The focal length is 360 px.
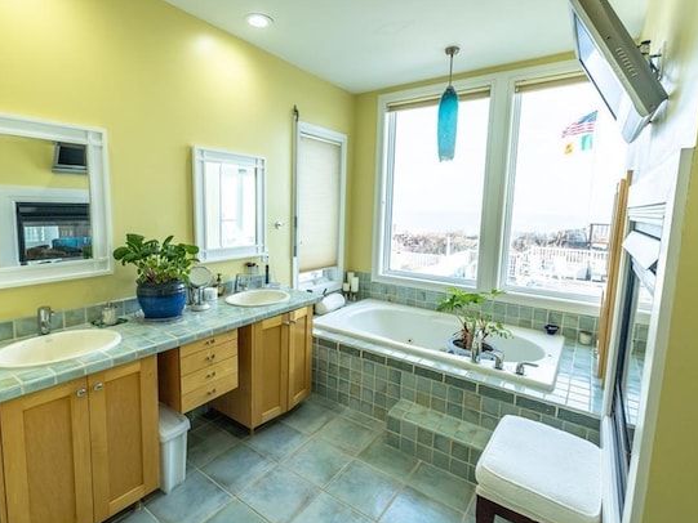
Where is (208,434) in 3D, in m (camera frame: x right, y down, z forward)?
(-0.93, 1.14, 2.34)

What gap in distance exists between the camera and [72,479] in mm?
1433

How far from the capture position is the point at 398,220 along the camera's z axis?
3745mm

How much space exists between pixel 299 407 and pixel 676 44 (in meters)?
2.69

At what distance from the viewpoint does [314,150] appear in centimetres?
331

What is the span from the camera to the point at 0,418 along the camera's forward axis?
3.90 ft

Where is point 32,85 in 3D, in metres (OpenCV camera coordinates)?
(-1.46, -0.81, 1.58)

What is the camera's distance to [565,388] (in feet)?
7.24

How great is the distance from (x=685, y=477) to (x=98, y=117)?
252 centimetres

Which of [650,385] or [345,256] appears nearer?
[650,385]

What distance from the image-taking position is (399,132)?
363 centimetres

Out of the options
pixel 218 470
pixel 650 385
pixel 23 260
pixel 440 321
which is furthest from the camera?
pixel 440 321

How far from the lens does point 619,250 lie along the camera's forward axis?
207cm

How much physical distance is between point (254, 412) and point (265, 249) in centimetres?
123

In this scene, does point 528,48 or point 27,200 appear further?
point 528,48

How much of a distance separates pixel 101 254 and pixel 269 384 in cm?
126

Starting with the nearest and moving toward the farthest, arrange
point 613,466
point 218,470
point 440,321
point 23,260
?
1. point 613,466
2. point 23,260
3. point 218,470
4. point 440,321

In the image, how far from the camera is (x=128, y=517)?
1.68 m

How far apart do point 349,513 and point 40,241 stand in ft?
6.59

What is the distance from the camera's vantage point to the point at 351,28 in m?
2.37

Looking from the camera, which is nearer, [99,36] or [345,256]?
[99,36]

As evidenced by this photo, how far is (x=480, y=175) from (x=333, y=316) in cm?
179

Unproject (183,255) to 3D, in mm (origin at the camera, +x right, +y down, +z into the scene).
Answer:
(-942, -34, 2002)
